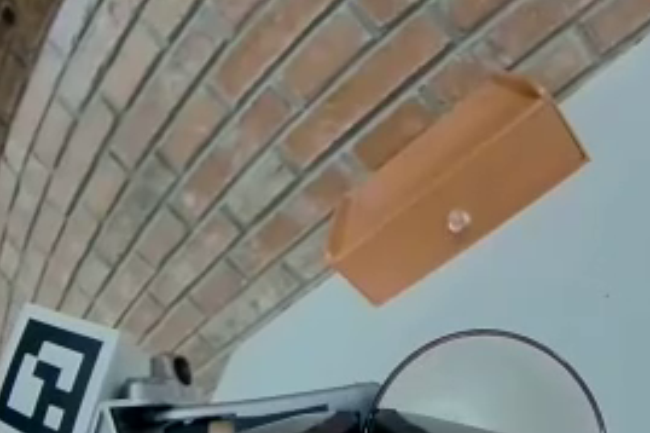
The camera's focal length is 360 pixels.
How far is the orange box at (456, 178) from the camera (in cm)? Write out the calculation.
Real size ≈ 23.6 cm
Edges: (332, 267), (557, 108)
Size in pixels = √((557 - 332)² + (267 - 108)²) = 276 px
Depth = focal length · real size / size in pixels = 360 · 23.6 / 276 = 30.8 cm
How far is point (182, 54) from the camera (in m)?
0.385
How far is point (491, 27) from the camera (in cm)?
34.9
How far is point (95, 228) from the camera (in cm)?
52.1
